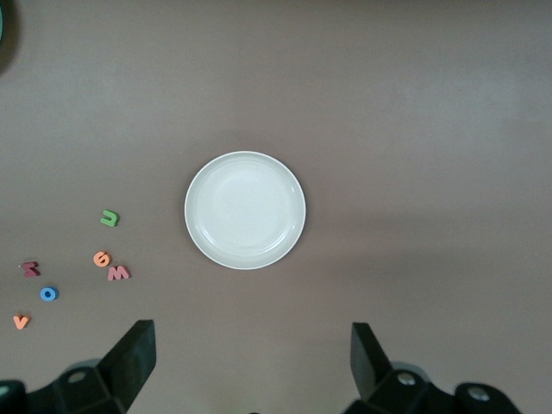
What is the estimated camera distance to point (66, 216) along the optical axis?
560mm

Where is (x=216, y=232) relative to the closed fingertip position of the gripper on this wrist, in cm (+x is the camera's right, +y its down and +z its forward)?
(-9.6, -1.8, 40.8)

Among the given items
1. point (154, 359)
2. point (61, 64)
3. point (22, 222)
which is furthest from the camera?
point (22, 222)

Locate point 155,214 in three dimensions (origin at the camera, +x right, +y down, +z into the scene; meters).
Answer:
(-0.209, 0.010, 0.567)

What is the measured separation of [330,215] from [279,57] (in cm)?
27.3

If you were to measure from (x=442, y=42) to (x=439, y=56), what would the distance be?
0.022m

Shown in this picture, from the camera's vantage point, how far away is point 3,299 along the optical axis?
580 millimetres

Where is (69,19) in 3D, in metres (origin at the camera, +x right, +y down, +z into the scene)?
(-0.318, -0.288, 0.504)

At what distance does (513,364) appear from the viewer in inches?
25.89

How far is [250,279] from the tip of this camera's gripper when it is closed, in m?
0.441

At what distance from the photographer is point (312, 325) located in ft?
2.038

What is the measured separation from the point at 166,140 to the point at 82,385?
49.2 centimetres

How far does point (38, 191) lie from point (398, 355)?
710 mm

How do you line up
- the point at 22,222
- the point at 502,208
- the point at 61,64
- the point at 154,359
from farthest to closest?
the point at 502,208, the point at 22,222, the point at 61,64, the point at 154,359

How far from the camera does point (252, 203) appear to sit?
0.566 m

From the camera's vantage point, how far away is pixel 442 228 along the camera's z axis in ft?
1.962

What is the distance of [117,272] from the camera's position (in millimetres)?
576

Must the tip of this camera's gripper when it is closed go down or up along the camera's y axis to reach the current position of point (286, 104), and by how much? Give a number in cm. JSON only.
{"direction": "up", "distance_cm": 22.9}

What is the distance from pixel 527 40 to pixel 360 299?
51.8cm

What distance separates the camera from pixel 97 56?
516 millimetres

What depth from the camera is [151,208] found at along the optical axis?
22.24 inches

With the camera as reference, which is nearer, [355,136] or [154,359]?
[154,359]

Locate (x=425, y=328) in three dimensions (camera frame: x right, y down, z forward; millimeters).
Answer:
(282, 229, 634)

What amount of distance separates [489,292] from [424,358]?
0.176 m

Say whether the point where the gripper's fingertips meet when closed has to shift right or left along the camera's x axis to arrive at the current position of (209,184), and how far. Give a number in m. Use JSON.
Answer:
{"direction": "left", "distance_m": 0.103}

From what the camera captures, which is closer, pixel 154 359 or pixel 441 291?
pixel 154 359

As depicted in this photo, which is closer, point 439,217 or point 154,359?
point 154,359
